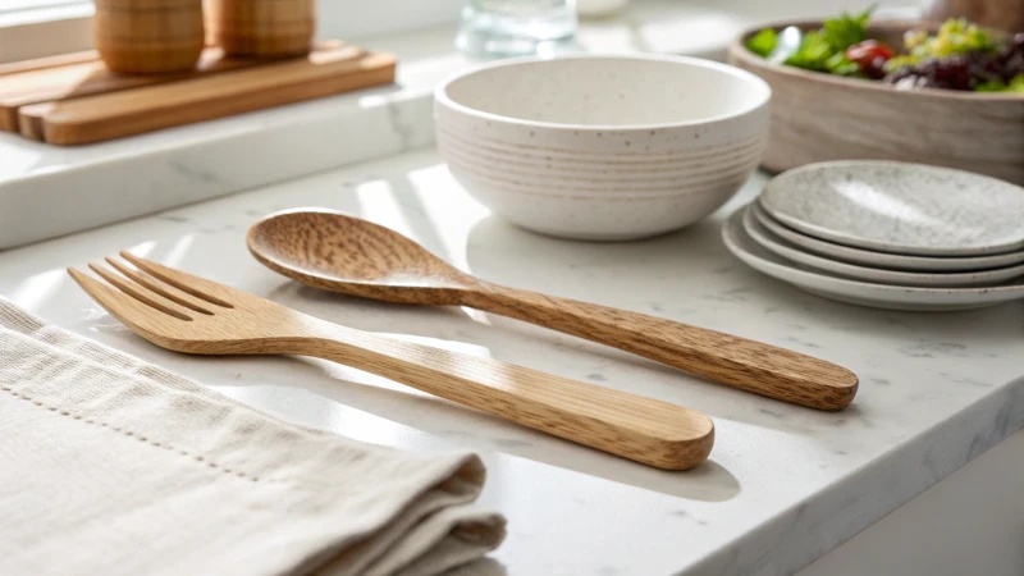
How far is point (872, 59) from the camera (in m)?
1.156
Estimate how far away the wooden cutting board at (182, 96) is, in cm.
105.5
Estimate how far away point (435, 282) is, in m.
0.732
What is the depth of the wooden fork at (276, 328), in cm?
63.0
